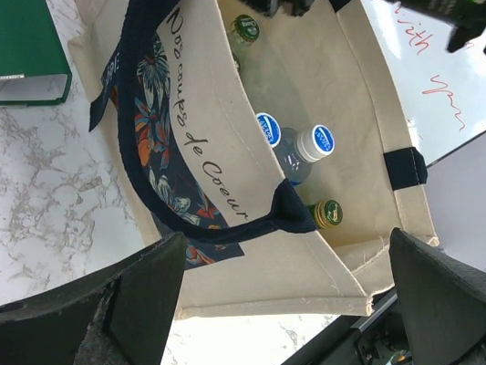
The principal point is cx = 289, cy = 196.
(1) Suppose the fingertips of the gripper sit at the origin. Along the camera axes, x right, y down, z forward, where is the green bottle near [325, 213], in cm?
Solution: (3.6, -0.3, 18.8)
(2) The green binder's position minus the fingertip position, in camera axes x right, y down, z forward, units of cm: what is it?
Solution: (-21.9, -12.3, 15.4)
